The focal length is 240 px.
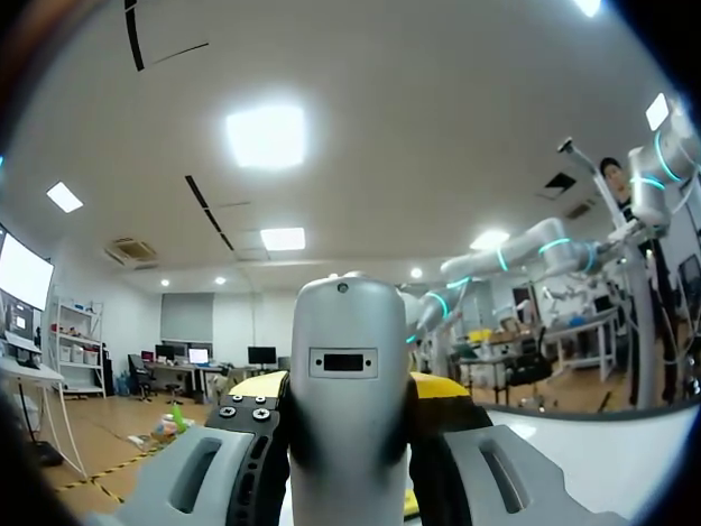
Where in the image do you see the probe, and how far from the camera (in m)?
[344,445], 0.066 m

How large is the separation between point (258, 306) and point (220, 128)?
383.1 cm

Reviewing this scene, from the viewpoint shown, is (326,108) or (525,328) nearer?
(326,108)

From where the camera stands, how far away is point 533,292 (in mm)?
4439

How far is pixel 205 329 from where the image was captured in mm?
4245

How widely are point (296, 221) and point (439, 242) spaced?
2434 mm

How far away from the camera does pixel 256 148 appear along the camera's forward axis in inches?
66.68

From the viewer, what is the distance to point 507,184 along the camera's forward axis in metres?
2.447

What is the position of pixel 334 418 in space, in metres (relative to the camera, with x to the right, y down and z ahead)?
(-0.006, 0.054, 0.070)

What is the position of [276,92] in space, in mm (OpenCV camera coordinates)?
(-529, -1225, 1317)

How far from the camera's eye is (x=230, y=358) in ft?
13.463

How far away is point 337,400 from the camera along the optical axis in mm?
73

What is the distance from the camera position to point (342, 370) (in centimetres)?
7.7

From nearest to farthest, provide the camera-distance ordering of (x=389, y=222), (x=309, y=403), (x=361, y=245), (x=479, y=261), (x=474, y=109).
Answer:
(x=309, y=403), (x=479, y=261), (x=474, y=109), (x=389, y=222), (x=361, y=245)

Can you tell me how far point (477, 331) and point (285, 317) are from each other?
4.039 m

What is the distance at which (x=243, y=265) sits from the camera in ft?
12.449

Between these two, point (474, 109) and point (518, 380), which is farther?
point (518, 380)

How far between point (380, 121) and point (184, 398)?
548.8 cm
